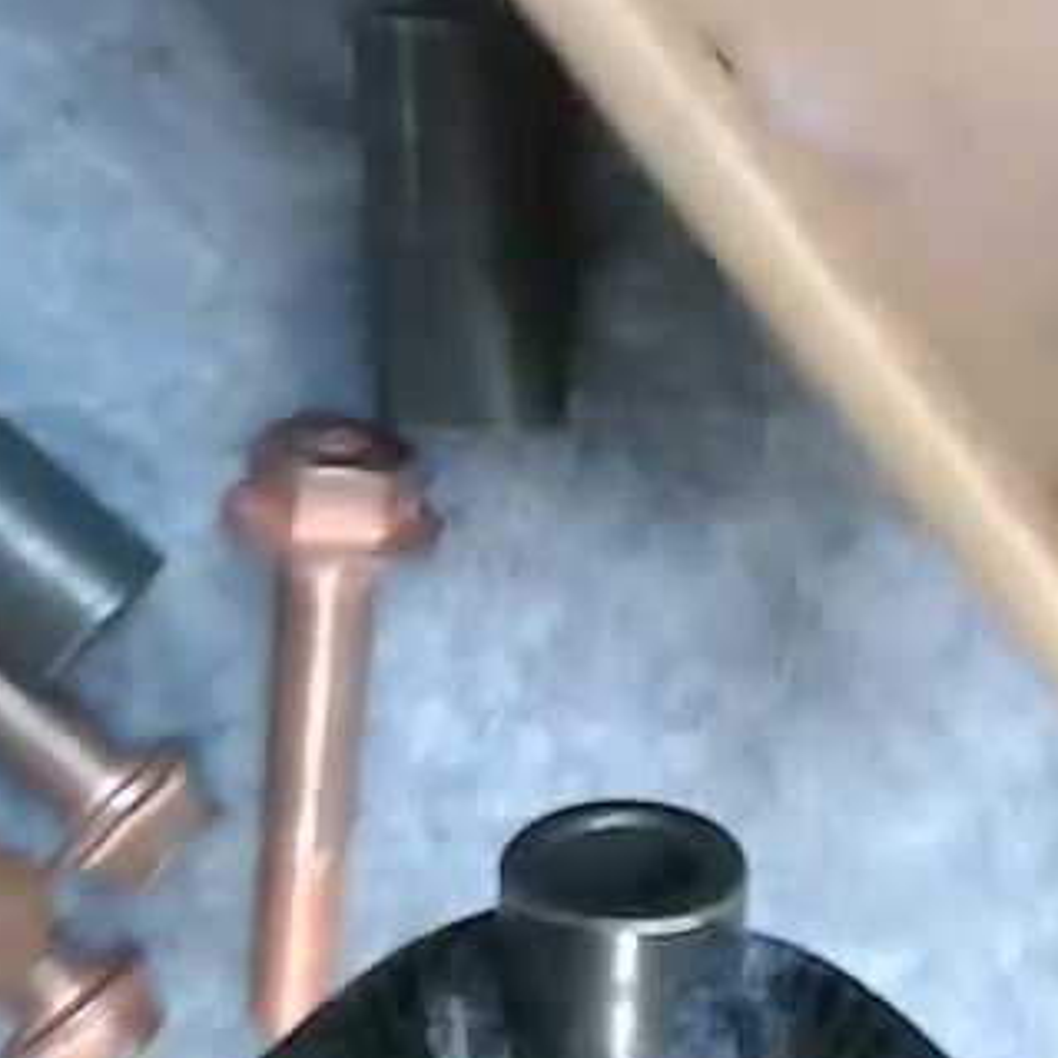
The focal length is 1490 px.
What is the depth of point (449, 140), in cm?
12.4
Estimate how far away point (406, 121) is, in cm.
12.5
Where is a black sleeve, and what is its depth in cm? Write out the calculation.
Location: (621, 1013)
Endpoints: (436, 1048), (787, 1048)
Span in pixels = 787 - 436 = 351 px
True span ≈ 2.7 cm
Depth = focal length · true span / span in pixels = 1490 · 2.7 / 351 = 11.5 cm
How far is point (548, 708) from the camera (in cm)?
16.0
